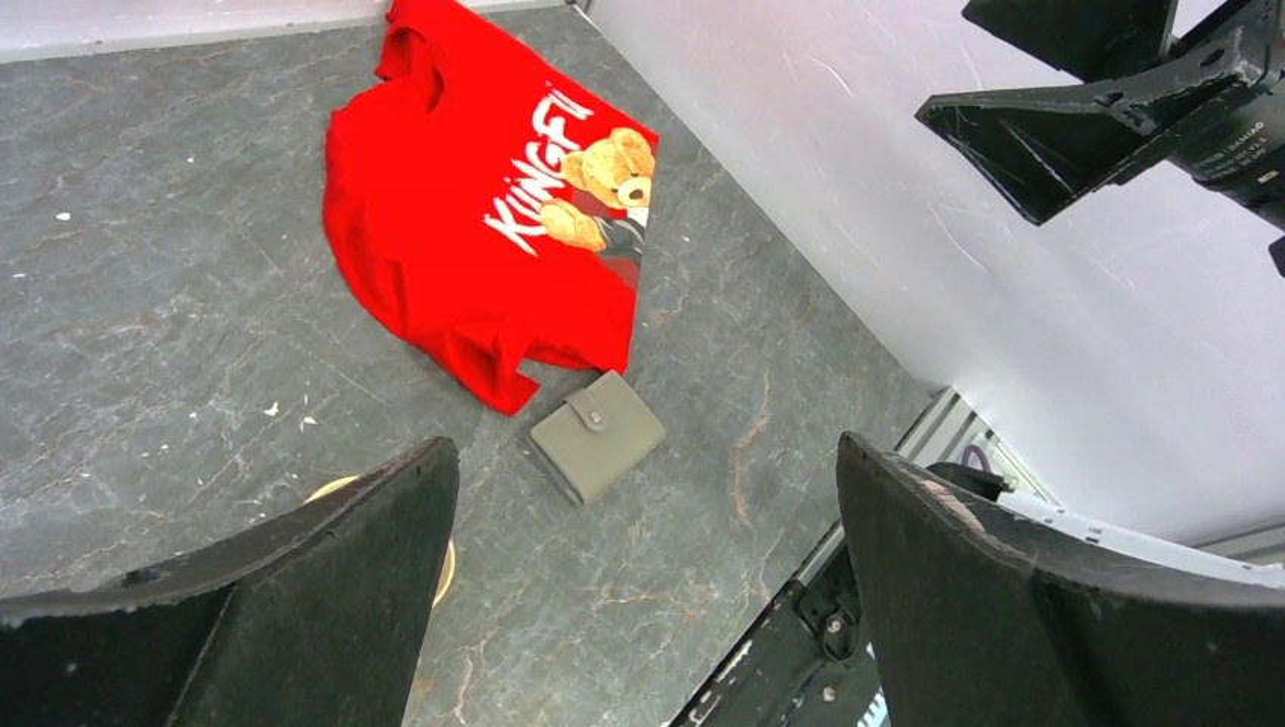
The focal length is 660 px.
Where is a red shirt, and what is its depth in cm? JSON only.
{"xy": [447, 143], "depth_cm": 63.4}
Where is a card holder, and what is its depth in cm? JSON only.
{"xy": [596, 438], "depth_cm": 53.8}
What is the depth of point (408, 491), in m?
0.116
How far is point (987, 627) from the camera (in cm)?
8.1
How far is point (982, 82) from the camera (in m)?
0.647
